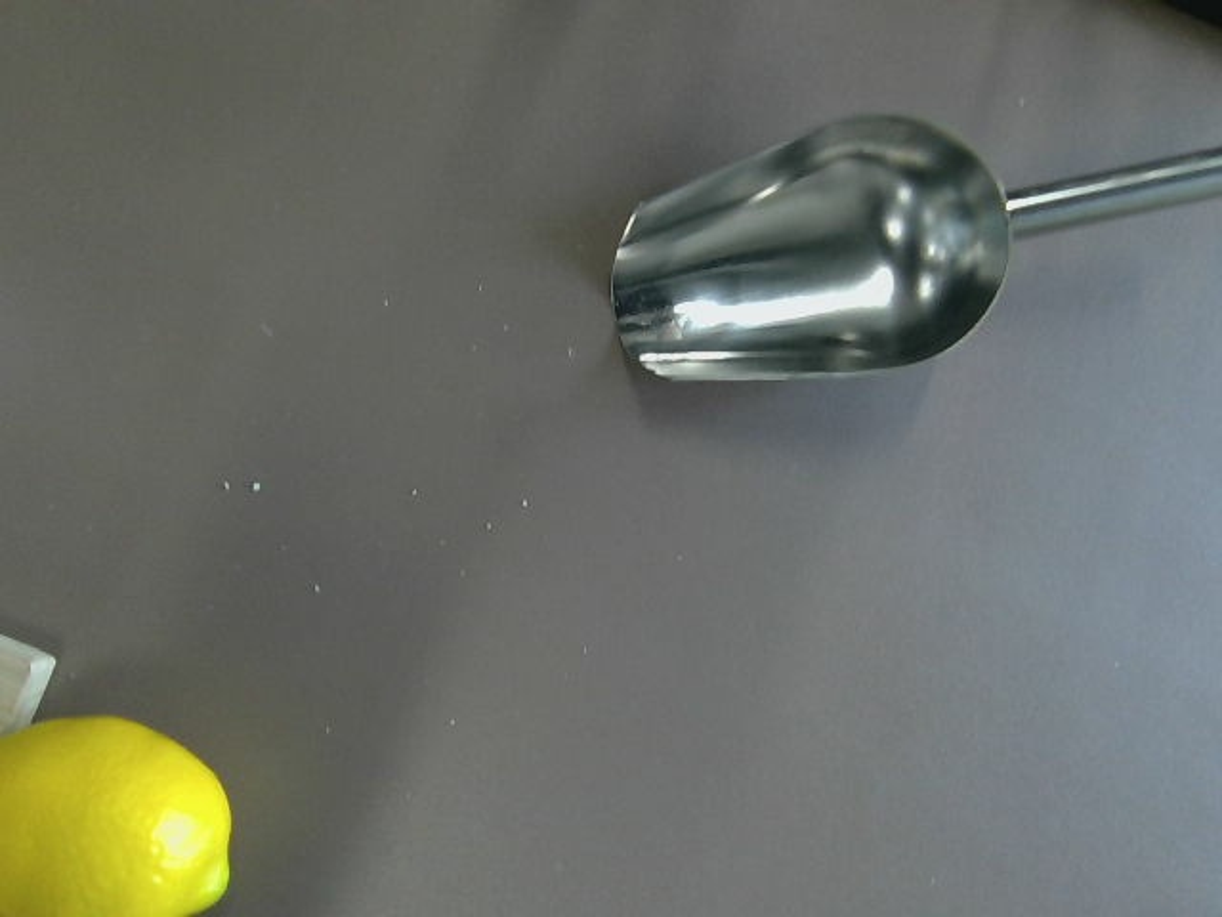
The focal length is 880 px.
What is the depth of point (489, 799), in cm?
33.5
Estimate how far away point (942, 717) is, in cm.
35.2
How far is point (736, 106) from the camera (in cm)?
37.1
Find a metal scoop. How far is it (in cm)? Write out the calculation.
Position in the image: (846, 249)
Opposite edges: (899, 117), (938, 353)
Apparent span = √((938 − 899)² + (353 − 117)²) = 239 px
Real span ≈ 9.0 cm
Depth = focal length × real span ÷ apparent span = 880 × 9.0 ÷ 239 = 33.1 cm
